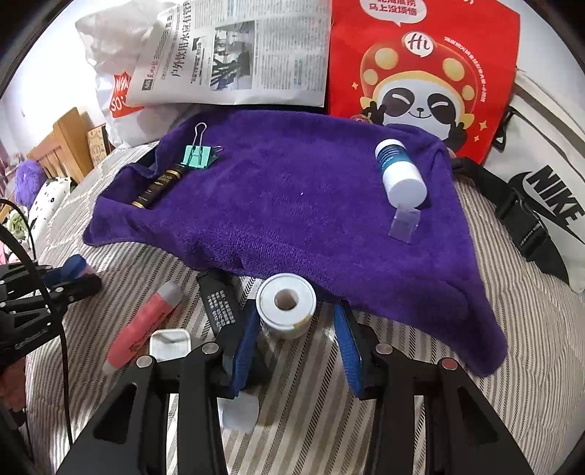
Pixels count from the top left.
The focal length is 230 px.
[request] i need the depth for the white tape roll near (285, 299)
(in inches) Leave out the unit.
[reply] 4.5
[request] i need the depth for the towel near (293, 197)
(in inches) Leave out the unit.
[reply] 7.6
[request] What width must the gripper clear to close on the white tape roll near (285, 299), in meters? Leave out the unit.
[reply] 0.029
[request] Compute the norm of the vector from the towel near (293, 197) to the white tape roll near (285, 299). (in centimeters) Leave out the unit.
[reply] 10.5
